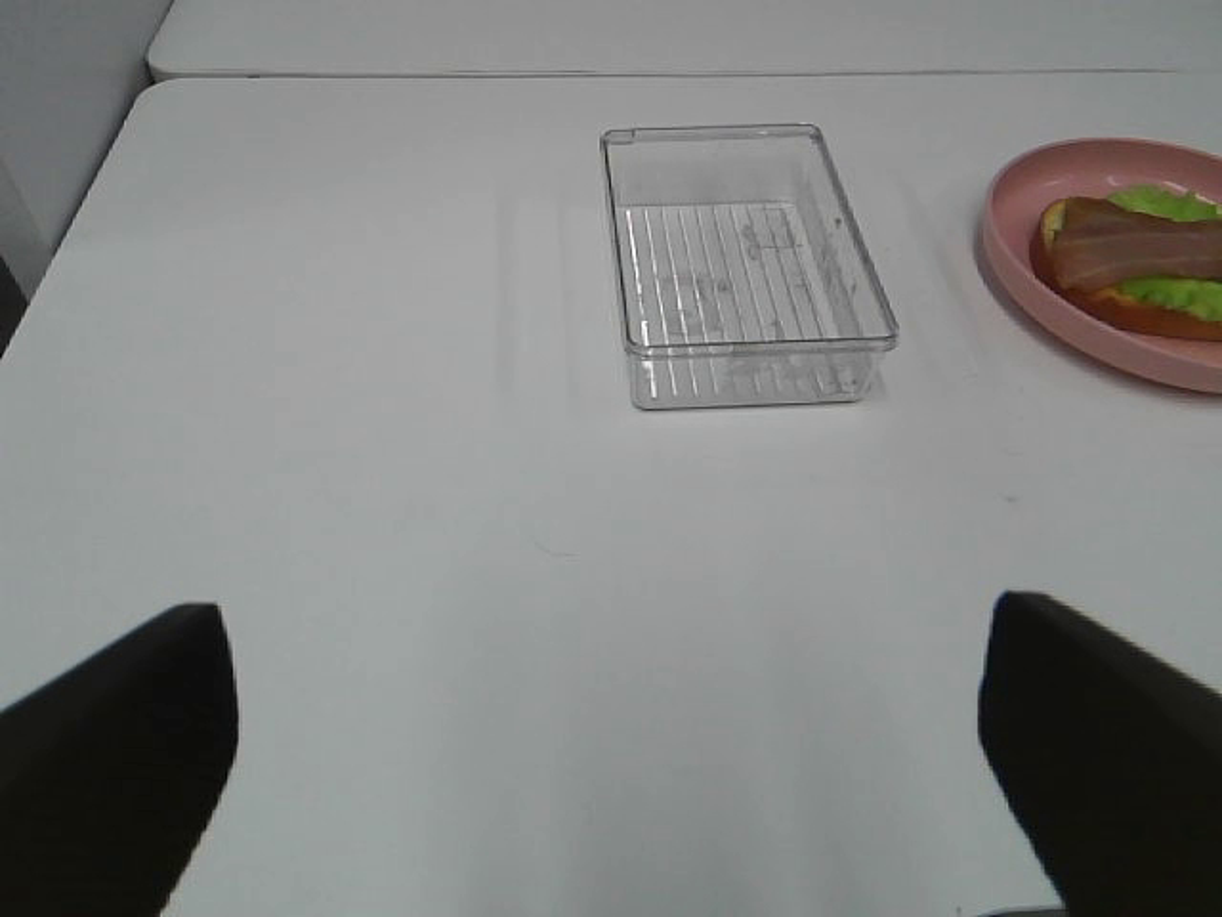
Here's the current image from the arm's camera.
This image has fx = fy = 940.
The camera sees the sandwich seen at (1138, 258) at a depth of five hundred seventeen millimetres.
